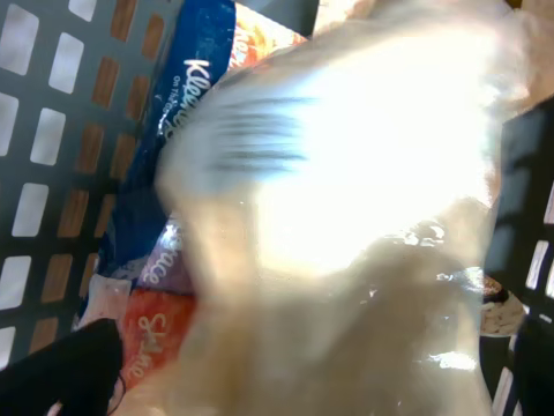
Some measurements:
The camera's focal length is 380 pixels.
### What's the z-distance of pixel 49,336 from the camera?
Seen from the camera, pixel 49,336 lies at a depth of 20.4 centimetres.

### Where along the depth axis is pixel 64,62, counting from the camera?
The estimated depth of pixel 64,62 from the camera is 17.7 centimetres.

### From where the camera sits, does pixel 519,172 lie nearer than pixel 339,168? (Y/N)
N

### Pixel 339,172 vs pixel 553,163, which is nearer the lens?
Between pixel 339,172 and pixel 553,163, the one more in the foreground is pixel 339,172.

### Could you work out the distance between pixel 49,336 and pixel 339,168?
Straight-line distance, pixel 49,336 to pixel 339,168: 17.9 centimetres.

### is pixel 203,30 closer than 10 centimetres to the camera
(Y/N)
N

